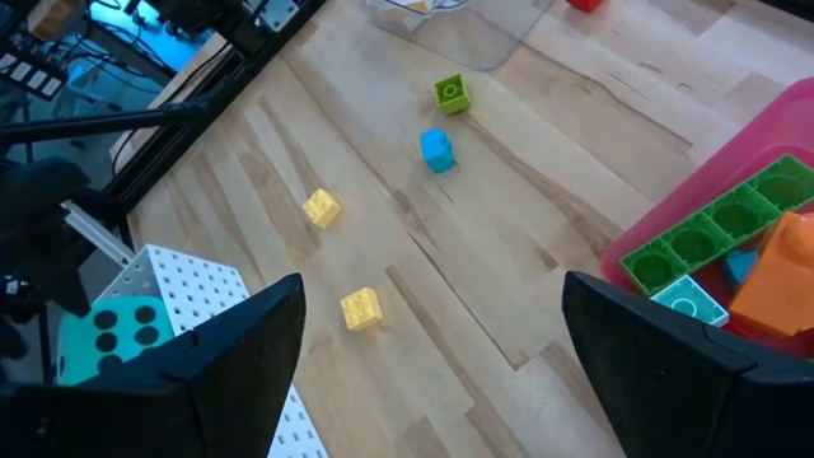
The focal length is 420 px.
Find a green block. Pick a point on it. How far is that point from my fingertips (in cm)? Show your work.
Where the fingertips would meet: pixel (445, 297), depth ≈ 10.9 cm
Green block: pixel (453, 101), depth ≈ 42.9 cm
Forward = object depth - fingertip depth = 42.9 - 10.9 = 32.0 cm
Right of the fingertips ≈ 4.0 cm
Down from the fingertips ≈ -14.9 cm
Total distance = sqrt(forward^2 + right^2 + down^2) = sqrt(32.0^2 + 4.0^2 + (-14.9)^2) = 35.5 cm
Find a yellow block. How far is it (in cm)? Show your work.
Location: (360, 304)
Edges: (353, 293), (368, 326)
Apparent size = sqrt((368 - 353)^2 + (326 - 293)^2) = 36 px
Physical size ≈ 3.5 cm
Depth = focal length * physical size / apparent size = 420 * 3.5 / 36 = 40.8 cm
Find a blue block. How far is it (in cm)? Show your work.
Location: (436, 145)
Edges: (432, 131), (442, 172)
Apparent size = sqrt((442 - 432)^2 + (172 - 131)^2) = 42 px
Physical size ≈ 4.3 cm
Depth = focal length * physical size / apparent size = 420 * 4.3 / 42 = 43.0 cm
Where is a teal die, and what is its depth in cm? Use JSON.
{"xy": [106, 337], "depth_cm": 33.8}
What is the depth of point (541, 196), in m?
0.378
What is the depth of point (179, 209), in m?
0.624
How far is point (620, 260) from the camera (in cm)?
29.9
